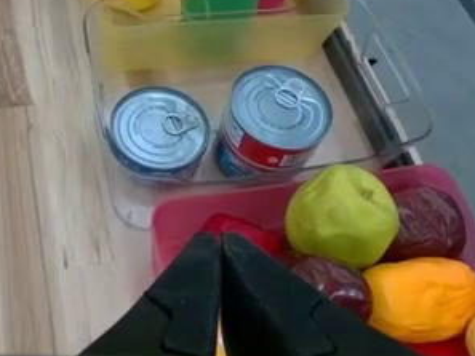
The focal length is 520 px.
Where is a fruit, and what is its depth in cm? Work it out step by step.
Position in the image: (339, 214)
Opposite edges: (291, 199), (398, 228)
Apparent size = √((398 − 291)² + (228 − 199)²) = 111 px
Physical size ≈ 7.2 cm
Distance = focal length × physical size ÷ apparent size = 520 × 7.2 ÷ 111 = 33.7 cm
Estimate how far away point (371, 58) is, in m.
0.517
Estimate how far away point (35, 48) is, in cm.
51.9
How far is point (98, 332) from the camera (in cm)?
38.5
